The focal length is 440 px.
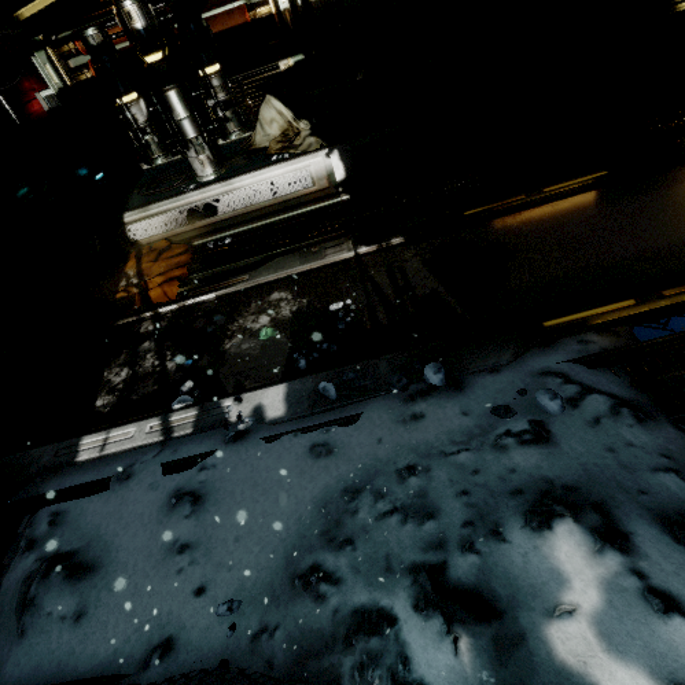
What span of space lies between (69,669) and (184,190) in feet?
16.8

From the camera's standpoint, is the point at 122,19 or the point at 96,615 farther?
the point at 122,19

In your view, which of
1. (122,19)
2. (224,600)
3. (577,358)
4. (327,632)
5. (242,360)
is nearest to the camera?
(327,632)

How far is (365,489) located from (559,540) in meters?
0.95

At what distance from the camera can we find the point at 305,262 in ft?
14.2

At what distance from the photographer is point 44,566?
8.07ft

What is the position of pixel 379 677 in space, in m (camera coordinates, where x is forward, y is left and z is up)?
(1.35, -0.11, -0.99)

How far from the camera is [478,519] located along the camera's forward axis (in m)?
1.87

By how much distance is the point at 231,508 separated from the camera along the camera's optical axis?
2.55 m

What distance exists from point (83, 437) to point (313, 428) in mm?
1866

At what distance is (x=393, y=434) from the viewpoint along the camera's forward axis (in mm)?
2602

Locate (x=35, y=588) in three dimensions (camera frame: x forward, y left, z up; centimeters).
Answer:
(239, 163, -130)

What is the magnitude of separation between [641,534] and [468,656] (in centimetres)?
79

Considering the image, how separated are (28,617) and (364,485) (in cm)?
186

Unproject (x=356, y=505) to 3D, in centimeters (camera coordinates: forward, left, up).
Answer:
(222, -7, -80)

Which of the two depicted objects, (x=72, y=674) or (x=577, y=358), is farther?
(x=577, y=358)

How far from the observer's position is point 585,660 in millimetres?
1301

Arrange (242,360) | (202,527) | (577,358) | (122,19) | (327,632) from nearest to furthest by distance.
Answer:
(327,632), (202,527), (577,358), (242,360), (122,19)

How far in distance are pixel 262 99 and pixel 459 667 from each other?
676cm

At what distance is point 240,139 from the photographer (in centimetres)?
689

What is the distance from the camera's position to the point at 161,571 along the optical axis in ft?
7.72

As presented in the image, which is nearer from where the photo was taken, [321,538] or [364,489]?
[321,538]

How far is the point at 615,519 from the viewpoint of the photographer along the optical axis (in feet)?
5.52
